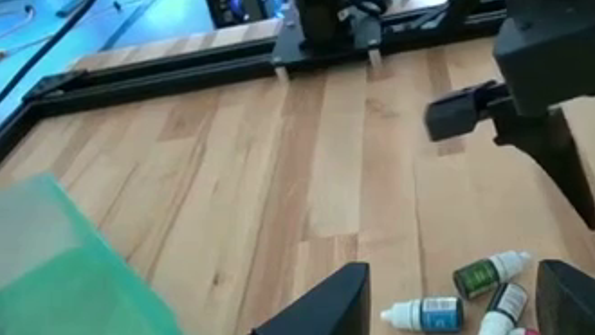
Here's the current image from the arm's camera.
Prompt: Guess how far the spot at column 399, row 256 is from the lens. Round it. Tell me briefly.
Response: 0.39 metres.

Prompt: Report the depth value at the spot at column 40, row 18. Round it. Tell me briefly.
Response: I'd estimate 4.28 metres.

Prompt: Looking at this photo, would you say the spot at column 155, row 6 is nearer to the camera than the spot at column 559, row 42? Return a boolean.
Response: False

